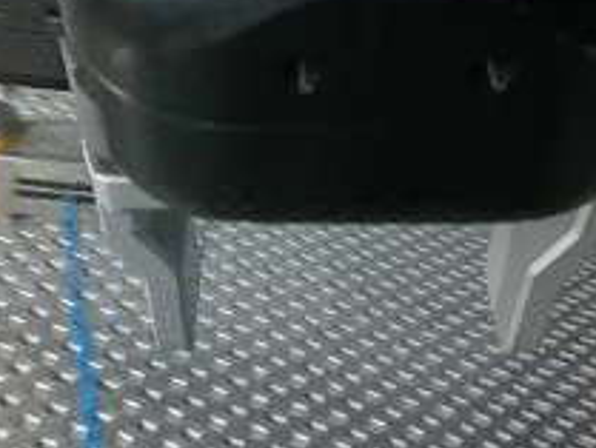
Is pixel column 557, row 335 at a shallower depth than pixel column 432, row 403? (yes/no)
no

Judge whether pixel column 58, row 360 lies more than 0.52 m away from the camera. (yes/no)
no

Which is further off, pixel column 454, row 272 or pixel column 106, row 426?
pixel column 454, row 272

Work out how far pixel column 106, row 426 is from pixel column 557, row 335. I need it in m. Number only.
0.296

I want to know how far pixel column 443, row 343 is from the camera. I need it in m. Number only.
0.498

From where this photo was taken, how far away is pixel column 27, row 275 in m? Number only.
0.443

